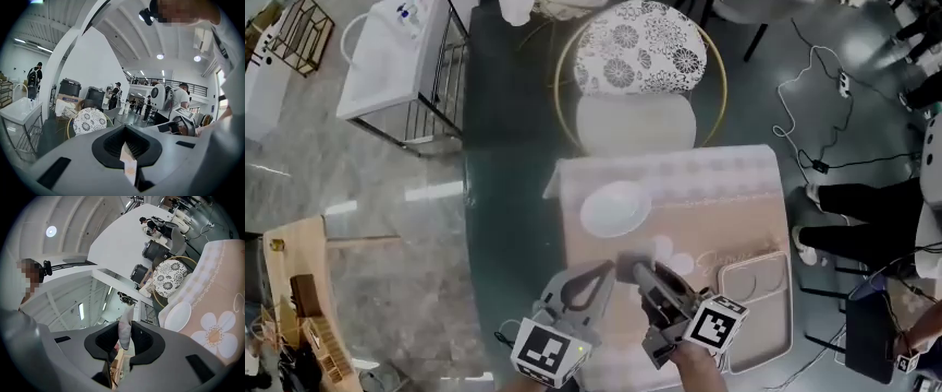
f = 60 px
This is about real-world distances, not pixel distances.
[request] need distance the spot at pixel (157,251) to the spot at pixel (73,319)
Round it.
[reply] 14 feet
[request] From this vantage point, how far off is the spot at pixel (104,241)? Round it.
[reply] 7 feet
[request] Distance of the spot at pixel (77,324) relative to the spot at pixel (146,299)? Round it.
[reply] 12 feet
